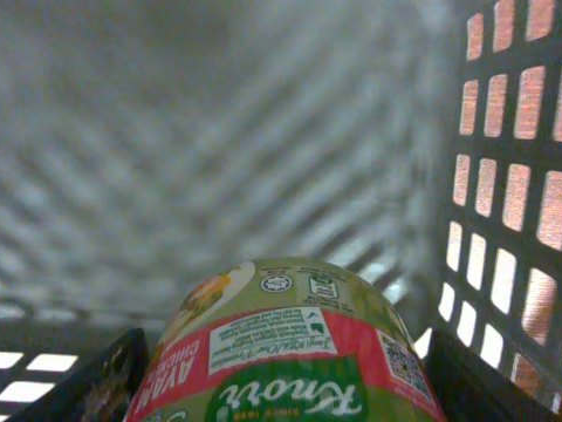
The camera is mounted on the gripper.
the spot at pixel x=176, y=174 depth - 230 millimetres
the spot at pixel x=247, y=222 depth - 232 millimetres
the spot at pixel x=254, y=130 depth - 220 millimetres
